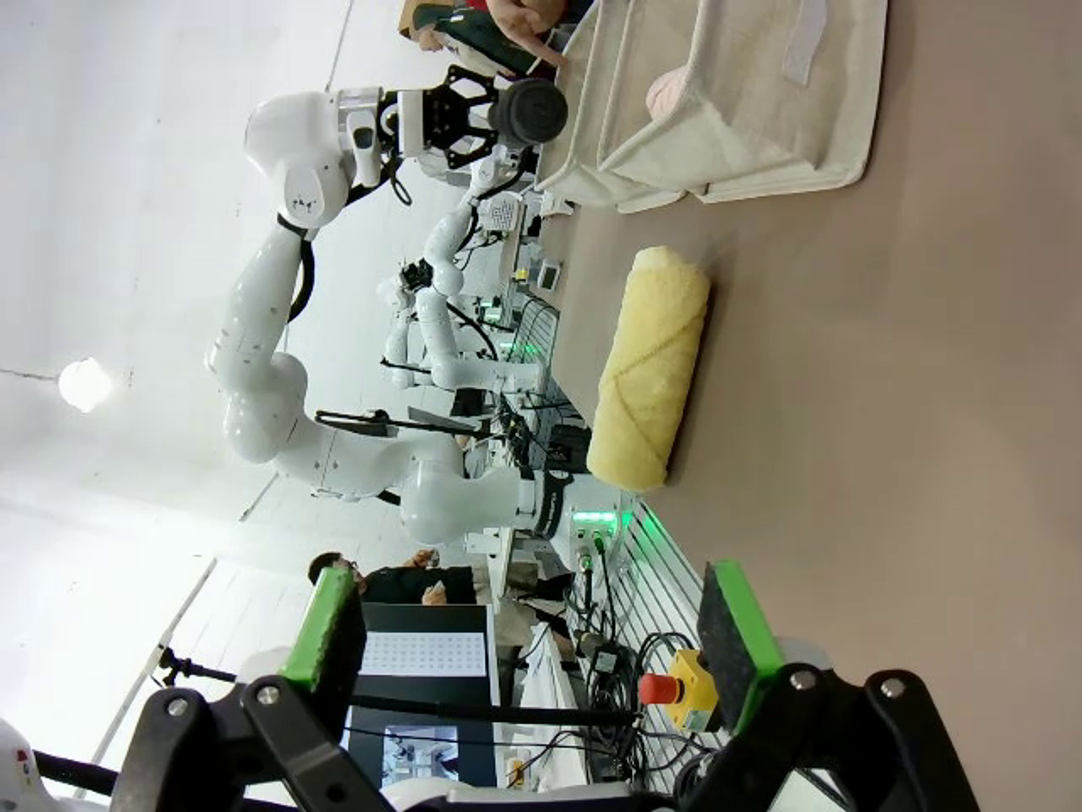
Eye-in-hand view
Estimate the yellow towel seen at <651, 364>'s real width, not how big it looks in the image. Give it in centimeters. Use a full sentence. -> The yellow towel seen at <651, 364> is roughly 8.1 centimeters across.
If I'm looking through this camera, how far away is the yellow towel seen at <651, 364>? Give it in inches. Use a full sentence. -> The range from the camera to the yellow towel seen at <651, 364> is 21.5 inches.
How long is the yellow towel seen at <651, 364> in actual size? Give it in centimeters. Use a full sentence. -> In real life, the yellow towel seen at <651, 364> is about 22.7 centimeters long.
